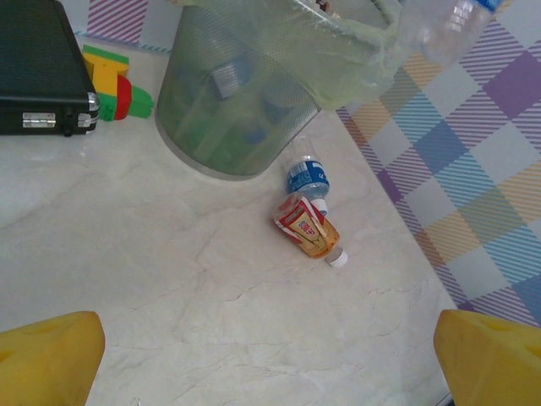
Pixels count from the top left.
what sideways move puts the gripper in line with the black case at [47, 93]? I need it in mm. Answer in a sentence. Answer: It comes to 245 millimeters left.
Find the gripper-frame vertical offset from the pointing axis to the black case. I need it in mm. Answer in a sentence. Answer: It's 22 millimeters up.
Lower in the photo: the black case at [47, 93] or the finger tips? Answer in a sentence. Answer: The finger tips are lower in the photo.
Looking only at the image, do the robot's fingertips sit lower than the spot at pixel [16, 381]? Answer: No.
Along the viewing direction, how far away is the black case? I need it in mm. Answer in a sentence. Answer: The camera is 369 millimeters from the black case.
